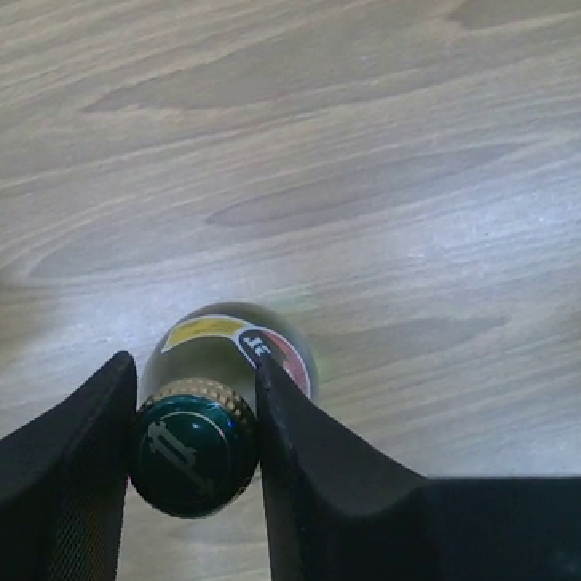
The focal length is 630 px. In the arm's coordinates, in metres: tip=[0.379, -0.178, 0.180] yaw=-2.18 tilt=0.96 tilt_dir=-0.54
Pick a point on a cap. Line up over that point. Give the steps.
Cap: pixel (195, 426)
Going straight down, the gripper lands at: (192, 369)
Error right in the picture ≈ 0.003 m
Error up in the picture ≈ -0.010 m
Picture right, in the arm's axes = (cos(yaw), sin(yaw)) = (cos(-2.18), sin(-2.18)) = (-0.572, -0.820)
Picture up, in the arm's axes = (-sin(yaw), cos(yaw)) = (0.820, -0.572)
Move = error right × picture right + error up × picture up = 0.003 × (-0.572, -0.820) + (-0.010) × (0.820, -0.572) = (-0.010, 0.003) m
Target = tip + move = (0.379, -0.178) + (-0.010, 0.003) = (0.369, -0.175) m
Length of the move = √((-0.010)² + 0.003²) = 0.010 m
Lined up to begin with (within 0.02 m)? 0.010 < 0.02, so yes
